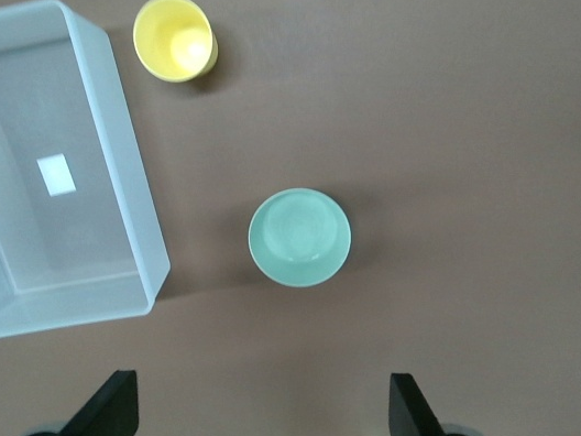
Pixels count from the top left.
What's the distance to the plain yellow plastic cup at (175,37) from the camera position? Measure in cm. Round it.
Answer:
48 centimeters
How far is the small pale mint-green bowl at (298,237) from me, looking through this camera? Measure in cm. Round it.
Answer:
55 centimeters
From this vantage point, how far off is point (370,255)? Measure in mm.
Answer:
551 millimeters
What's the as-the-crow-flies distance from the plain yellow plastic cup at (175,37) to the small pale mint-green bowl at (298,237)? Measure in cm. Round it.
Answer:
28 centimeters
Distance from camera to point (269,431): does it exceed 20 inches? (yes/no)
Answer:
yes
